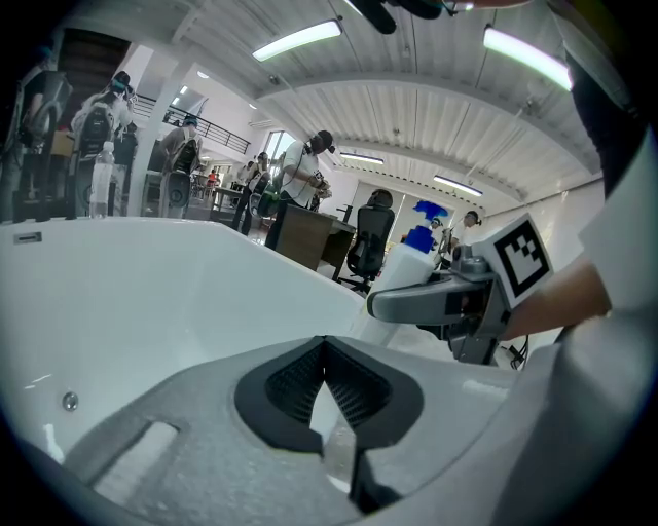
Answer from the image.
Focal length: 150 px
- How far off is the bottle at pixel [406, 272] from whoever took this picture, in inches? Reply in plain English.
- The depth of the bottle at pixel [406, 272] is 6 inches.
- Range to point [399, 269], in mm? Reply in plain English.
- The distance between the lens and point [399, 269] is 143 millimetres.
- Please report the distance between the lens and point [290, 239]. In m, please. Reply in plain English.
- Seen from the camera, point [290, 239] lies at a depth of 1.33 metres.
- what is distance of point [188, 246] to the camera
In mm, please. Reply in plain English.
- The camera is separated from point [188, 246] by 476 millimetres.
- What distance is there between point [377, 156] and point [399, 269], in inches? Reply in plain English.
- The distance of point [377, 156] from point [399, 269] is about 182 inches.
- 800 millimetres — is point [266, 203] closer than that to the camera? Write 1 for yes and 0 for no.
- 0
